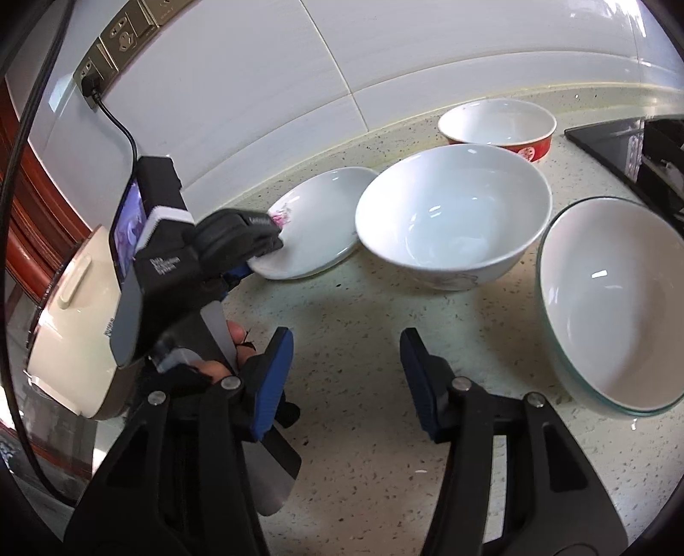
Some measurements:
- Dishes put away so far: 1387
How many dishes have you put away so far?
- 1387 dishes
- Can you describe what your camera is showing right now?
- A wide-angle view of a speckled kitchen counter with several bowls and a white dish on it, a tiled wall behind, and another hand-held gripper device on the left.
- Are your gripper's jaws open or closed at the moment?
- They are open.
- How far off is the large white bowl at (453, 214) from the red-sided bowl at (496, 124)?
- 5.1 in
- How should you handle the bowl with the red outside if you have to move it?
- Grip it gently and keep it level.
